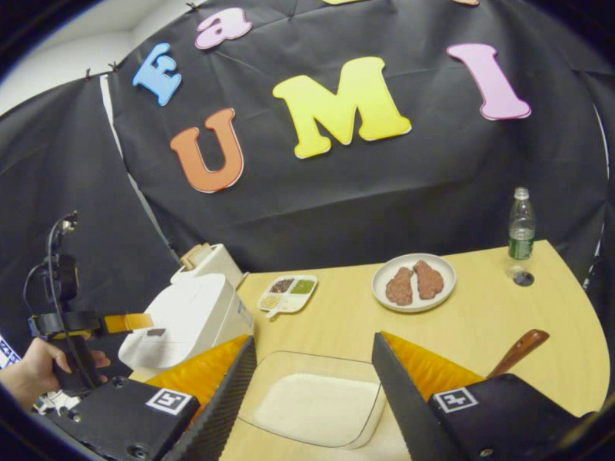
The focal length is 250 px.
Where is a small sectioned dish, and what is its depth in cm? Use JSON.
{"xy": [286, 295], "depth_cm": 65.2}
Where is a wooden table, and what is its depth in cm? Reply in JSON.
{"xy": [472, 322], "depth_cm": 37.1}
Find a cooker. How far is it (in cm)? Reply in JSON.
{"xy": [191, 318], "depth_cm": 40.7}
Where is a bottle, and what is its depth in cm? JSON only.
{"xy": [520, 226], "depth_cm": 36.0}
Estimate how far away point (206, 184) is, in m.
0.80
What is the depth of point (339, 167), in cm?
69.0
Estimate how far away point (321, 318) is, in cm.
54.3
